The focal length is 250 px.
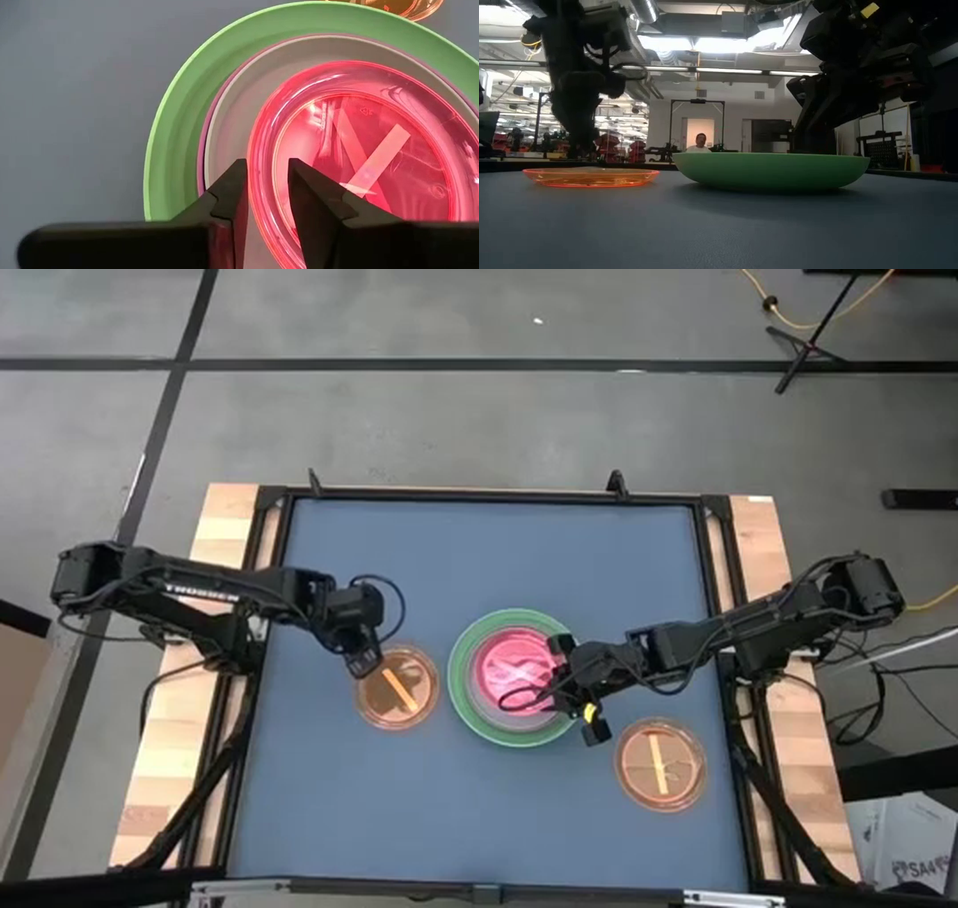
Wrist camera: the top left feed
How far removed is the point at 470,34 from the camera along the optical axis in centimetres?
26.6

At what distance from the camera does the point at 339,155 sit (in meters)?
0.16

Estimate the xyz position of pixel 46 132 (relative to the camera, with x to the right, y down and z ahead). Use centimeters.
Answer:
(-13.9, -0.2, 17.8)

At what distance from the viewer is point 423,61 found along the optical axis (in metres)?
0.20

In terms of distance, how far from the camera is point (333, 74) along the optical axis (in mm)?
164

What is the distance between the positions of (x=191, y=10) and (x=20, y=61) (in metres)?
0.15

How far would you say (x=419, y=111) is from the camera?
0.17m

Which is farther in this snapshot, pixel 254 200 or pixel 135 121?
pixel 135 121

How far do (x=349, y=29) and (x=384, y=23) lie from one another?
1.15 inches

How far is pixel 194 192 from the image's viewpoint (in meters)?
0.14

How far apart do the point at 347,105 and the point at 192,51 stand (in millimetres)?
135

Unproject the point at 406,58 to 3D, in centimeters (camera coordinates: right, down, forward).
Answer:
(12.3, -5.6, 18.1)

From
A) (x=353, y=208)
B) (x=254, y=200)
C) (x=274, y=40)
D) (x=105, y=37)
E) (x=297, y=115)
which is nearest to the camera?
(x=353, y=208)

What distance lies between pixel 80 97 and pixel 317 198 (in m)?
0.19

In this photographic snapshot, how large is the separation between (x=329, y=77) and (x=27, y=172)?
0.21 meters

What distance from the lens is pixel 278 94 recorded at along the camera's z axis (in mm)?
152

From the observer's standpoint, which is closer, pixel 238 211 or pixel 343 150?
pixel 238 211

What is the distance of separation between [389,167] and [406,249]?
0.476 feet

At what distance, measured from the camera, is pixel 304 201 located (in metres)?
0.08

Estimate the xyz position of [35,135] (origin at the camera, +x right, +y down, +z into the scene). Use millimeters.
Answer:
(-144, 1, 176)

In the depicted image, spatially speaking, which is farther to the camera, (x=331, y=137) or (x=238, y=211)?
(x=331, y=137)

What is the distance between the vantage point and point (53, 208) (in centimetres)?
16.0

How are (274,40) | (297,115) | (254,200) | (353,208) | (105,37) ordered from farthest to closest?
(105,37)
(274,40)
(297,115)
(254,200)
(353,208)
